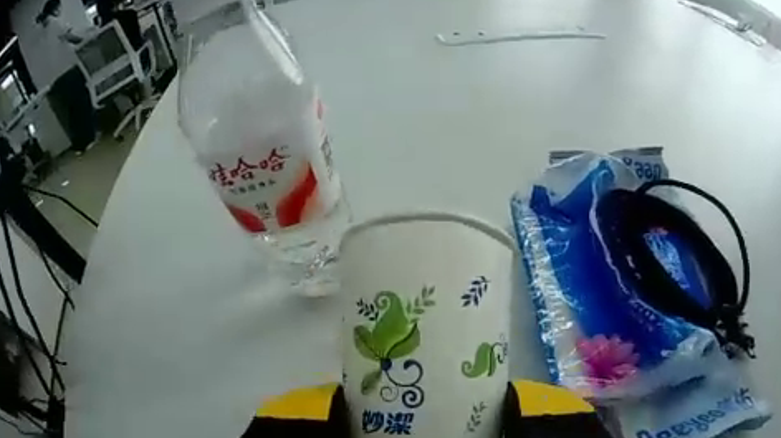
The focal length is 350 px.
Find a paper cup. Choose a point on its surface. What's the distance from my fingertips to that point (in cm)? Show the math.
Where the fingertips would meet: at (418, 367), depth: about 12.4 cm
Paper cup: at (424, 276), depth: about 9.8 cm
Forward = object depth - fingertip depth = 9.8 - 12.4 = -2.6 cm
Right of the fingertips: about 0.2 cm
Down from the fingertips: about -3.8 cm
Distance = sqrt(forward^2 + right^2 + down^2) = sqrt((-2.6)^2 + 0.2^2 + (-3.8)^2) = 4.6 cm
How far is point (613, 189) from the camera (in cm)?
18.9
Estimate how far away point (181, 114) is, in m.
0.10
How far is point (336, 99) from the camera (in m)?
0.34
